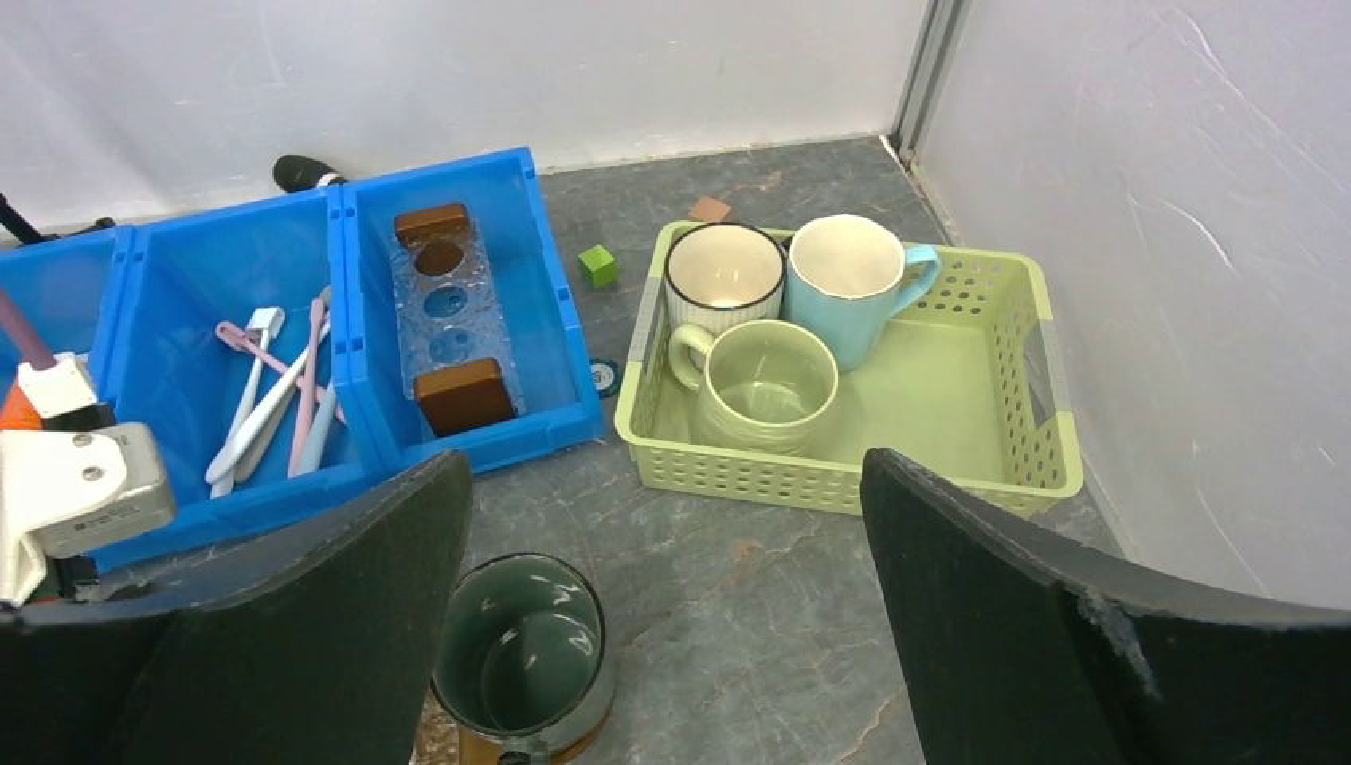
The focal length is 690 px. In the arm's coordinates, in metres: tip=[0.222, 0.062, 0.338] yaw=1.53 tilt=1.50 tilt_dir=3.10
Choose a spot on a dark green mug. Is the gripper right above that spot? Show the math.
Dark green mug: at (523, 676)
Spot straight below the gripper: (684, 722)
Error right in the picture: about -0.095 m
Error up in the picture: about 0.020 m
Picture right, in the arm's axes = (cos(yaw), sin(yaw)) = (cos(1.53), sin(1.53)) = (0.041, 0.999)
Picture up, in the arm's axes = (-sin(yaw), cos(yaw)) = (-0.999, 0.041)
Move = error right * picture right + error up * picture up = -0.095 * (0.041, 0.999) + 0.020 * (-0.999, 0.041) = (-0.024, -0.094) m
New position = tip + move = (0.222, 0.062) + (-0.024, -0.094) = (0.198, -0.032) m
Distance to move = sqrt((-0.024)^2 + (-0.094)^2) = 0.097 m
Lined up (within 0.02 m)? 0.097 >= 0.02, so no
